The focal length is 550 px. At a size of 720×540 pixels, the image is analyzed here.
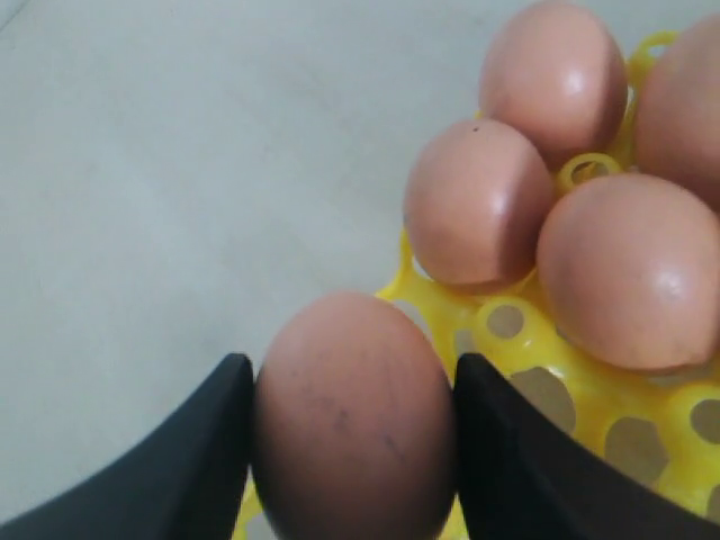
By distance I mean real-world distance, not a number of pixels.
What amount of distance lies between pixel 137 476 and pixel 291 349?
4.1cm

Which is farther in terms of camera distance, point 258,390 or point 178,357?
point 178,357

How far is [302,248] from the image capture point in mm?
266

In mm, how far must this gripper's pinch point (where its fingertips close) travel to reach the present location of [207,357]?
159

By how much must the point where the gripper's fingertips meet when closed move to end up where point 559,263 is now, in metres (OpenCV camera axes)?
(0.048, -0.028, 0.013)

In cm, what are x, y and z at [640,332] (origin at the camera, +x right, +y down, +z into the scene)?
(6.0, 1.8, 11.9)

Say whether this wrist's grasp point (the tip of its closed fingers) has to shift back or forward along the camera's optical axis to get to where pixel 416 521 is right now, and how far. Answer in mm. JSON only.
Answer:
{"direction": "back", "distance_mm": 25}

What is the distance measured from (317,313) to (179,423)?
0.037 meters

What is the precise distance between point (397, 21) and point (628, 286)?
234 mm

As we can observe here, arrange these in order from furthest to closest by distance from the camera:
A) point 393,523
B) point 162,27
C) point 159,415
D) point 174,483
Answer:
point 162,27
point 159,415
point 393,523
point 174,483

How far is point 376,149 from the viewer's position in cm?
27.3

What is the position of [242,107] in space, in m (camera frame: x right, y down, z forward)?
(-0.070, -0.085, 0.337)

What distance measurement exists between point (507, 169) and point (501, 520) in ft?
0.292

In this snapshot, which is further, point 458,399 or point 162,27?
point 162,27

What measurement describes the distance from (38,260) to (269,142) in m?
0.177

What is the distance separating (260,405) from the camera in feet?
0.346

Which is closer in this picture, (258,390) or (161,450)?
(161,450)

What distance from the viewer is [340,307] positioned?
0.383 feet

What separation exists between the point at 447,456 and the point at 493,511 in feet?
0.038

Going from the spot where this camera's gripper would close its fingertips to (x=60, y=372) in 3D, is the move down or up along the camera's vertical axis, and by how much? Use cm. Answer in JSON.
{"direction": "down", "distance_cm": 3.6}

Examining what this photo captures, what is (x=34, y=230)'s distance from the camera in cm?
37.9

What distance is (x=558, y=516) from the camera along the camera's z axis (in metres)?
0.066

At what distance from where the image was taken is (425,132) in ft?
0.864

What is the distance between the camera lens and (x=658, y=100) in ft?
0.484

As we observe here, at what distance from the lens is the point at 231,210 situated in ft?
0.984

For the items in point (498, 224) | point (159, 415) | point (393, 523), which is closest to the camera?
point (393, 523)

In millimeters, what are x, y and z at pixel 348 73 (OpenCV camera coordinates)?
(-6, -97, 308)
